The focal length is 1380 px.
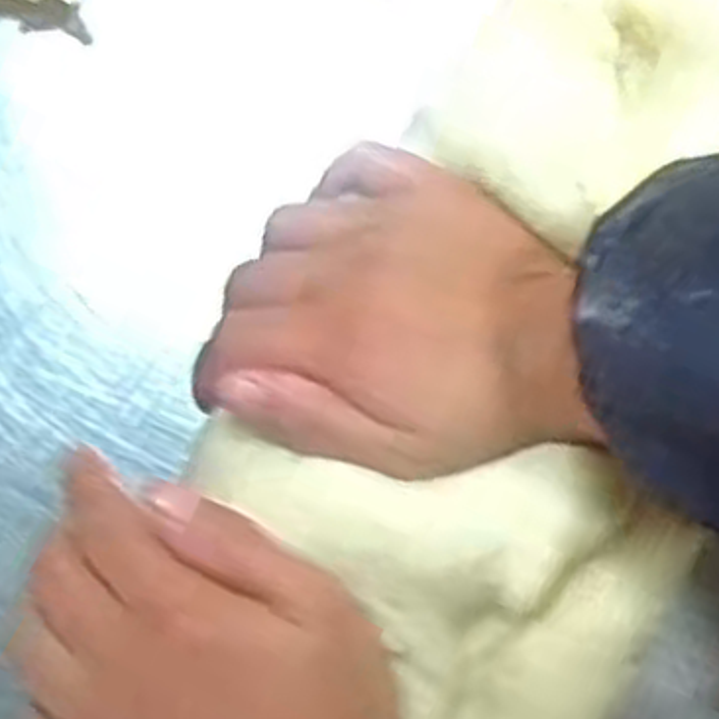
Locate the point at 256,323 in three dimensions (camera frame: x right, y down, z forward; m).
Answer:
(-0.030, -0.011, 0.400)

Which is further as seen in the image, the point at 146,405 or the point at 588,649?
the point at 146,405

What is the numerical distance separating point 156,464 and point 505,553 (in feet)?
0.43

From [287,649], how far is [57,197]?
0.630 ft

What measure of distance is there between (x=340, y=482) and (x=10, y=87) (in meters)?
0.20

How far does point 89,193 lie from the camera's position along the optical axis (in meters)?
0.47

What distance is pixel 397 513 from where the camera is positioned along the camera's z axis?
377 mm

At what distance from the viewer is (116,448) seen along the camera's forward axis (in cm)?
45.4

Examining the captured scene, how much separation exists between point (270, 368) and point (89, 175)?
129 mm

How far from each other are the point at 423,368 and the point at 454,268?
31 millimetres

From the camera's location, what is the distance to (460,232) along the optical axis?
40.1 cm

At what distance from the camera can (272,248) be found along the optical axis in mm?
424

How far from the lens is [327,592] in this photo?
0.37m

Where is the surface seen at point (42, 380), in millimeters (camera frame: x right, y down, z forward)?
(-105, 7, 460)

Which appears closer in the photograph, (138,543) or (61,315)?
(138,543)

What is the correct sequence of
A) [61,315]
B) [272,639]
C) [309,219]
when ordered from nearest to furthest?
[272,639]
[309,219]
[61,315]

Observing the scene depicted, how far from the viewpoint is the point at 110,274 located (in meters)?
0.47

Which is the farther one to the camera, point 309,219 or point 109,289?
point 109,289

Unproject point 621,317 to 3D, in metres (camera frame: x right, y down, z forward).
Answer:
(0.062, -0.010, 0.327)

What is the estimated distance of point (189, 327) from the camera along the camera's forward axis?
1.515 feet

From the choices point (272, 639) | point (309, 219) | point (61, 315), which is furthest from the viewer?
point (61, 315)

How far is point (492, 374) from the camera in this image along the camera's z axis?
1.264 ft

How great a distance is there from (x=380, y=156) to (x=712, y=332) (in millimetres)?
146
